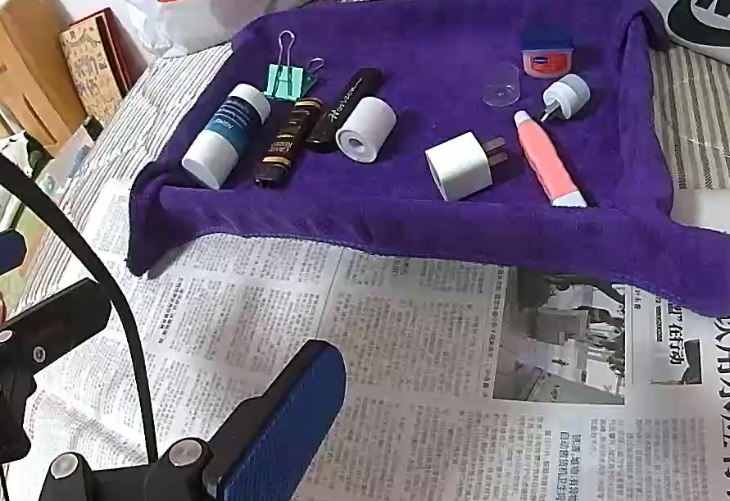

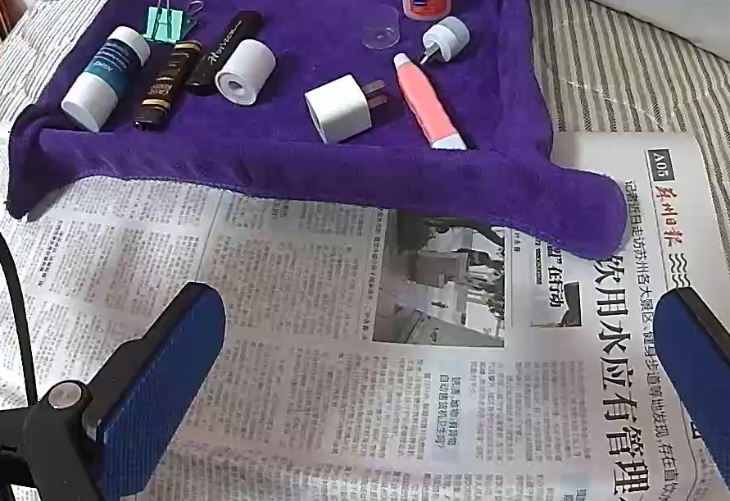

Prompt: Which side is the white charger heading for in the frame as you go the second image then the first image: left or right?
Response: Right.

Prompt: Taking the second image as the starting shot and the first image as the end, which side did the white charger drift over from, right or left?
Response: Left.

